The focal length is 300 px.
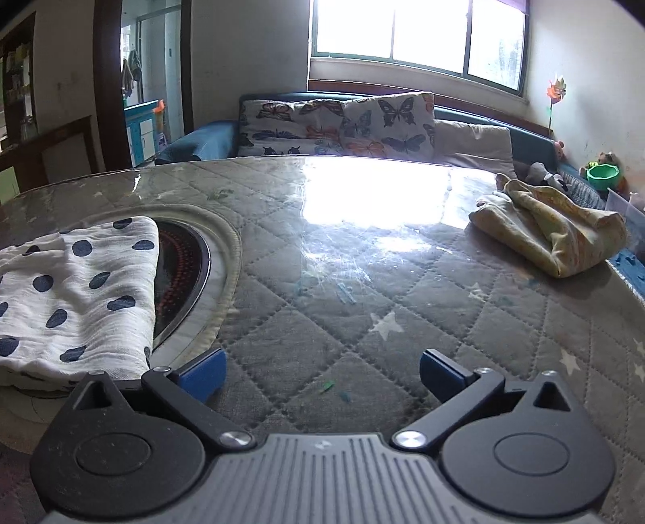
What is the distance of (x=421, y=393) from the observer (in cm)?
14.6

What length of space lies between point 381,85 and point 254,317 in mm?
2209

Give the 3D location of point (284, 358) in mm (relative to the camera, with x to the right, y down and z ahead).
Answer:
(-21, 43, 159)

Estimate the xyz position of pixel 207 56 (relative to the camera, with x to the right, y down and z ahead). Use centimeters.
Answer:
(-75.5, -146.0, 145.2)

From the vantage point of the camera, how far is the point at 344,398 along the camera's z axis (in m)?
0.142

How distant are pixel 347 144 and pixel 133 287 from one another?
5.296 feet

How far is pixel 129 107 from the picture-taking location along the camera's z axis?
2163mm

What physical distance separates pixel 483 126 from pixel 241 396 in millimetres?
2062

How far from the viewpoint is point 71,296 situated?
170 mm

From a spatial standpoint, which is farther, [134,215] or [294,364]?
[134,215]

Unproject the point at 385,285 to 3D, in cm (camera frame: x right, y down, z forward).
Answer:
(4.6, 0.4, 21.6)

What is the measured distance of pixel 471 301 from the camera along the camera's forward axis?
0.206 meters

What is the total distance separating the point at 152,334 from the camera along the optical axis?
16.5 centimetres

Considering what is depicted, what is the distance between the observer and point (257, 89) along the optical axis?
5.334 feet

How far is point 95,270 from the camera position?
0.651 ft

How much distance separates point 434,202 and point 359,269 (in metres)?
0.187

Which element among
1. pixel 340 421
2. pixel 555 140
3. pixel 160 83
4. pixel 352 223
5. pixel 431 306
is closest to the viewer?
pixel 340 421

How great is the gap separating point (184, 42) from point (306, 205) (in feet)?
6.660

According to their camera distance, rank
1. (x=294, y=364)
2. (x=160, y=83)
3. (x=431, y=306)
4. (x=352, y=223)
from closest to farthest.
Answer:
(x=294, y=364) < (x=431, y=306) < (x=352, y=223) < (x=160, y=83)

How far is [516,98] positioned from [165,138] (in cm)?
404.3

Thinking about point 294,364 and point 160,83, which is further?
point 160,83

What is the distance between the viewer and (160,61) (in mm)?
2805

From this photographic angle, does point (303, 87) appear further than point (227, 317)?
Yes
